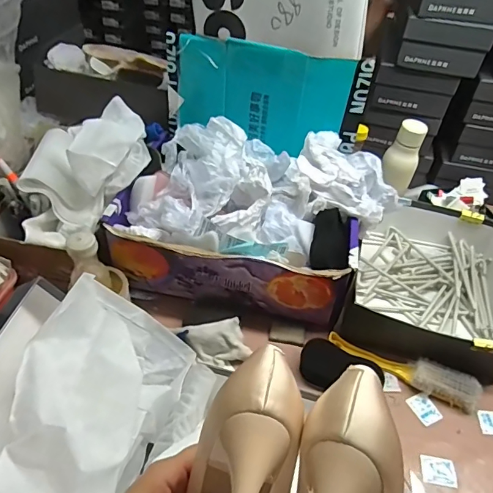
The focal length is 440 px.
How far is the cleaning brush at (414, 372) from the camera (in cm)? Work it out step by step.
Edge pixels: (333, 331), (478, 402)
Physical size across the line of sight ≈ 25.1 cm
Apparent size = √((478 − 333)² + (402 − 331)²) = 161 px
Distance from the camera = focal length × physical size / apparent size = 440 × 25.1 / 161 = 68.6 cm
